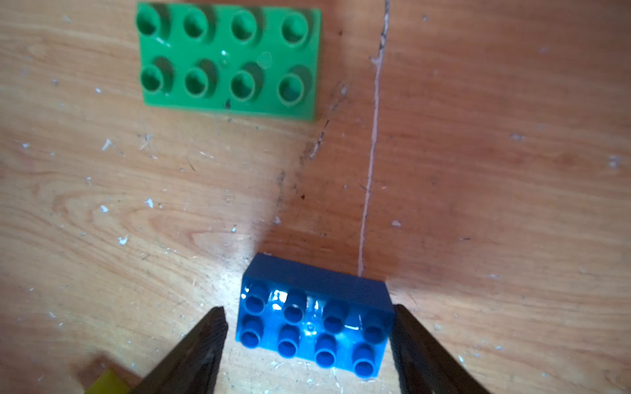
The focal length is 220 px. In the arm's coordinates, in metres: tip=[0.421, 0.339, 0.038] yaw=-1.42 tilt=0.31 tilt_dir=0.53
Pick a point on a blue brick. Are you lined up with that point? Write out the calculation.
Blue brick: at (314, 320)
Where the gripper would land: (310, 318)
Error right in the image ~ 0.002 m
Error up in the image ~ 0.002 m
Image right, in the arm's axes = (cos(yaw), sin(yaw)) = (cos(-1.42), sin(-1.42)) = (0.150, -0.989)
Image up, in the arm's axes = (-sin(yaw), cos(yaw)) = (0.989, 0.150)
Move = error right * image right + error up * image up = 0.002 * (0.150, -0.989) + 0.002 * (0.989, 0.150) = (0.002, -0.002) m
Target = tip + move = (0.421, 0.339) + (0.002, -0.002) = (0.423, 0.337) m
Distance to move = sqrt(0.002**2 + (-0.002)**2) = 0.003 m
Lined up (within 0.02 m)? 0.003 < 0.02, so yes
